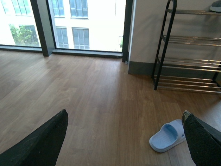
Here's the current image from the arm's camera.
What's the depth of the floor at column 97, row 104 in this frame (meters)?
Around 0.886 meters

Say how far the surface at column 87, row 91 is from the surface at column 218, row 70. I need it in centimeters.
Around 103.9 centimeters

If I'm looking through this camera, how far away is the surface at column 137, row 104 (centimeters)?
Around 89.0 centimeters

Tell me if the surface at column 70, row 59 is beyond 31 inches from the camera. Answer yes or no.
Yes

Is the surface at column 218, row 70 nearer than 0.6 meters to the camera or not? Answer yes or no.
No

